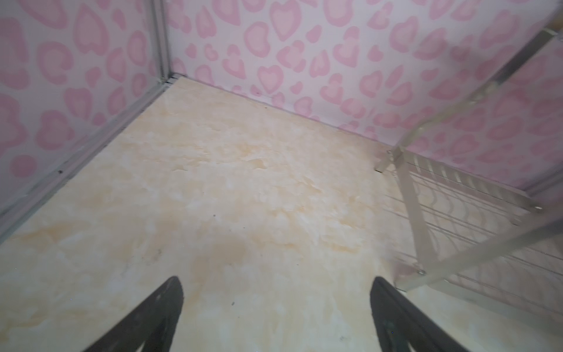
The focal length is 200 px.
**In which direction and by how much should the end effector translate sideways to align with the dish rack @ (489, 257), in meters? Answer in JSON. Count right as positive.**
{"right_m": 0.244}

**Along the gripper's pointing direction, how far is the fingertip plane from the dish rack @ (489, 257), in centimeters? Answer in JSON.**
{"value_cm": 9.7}

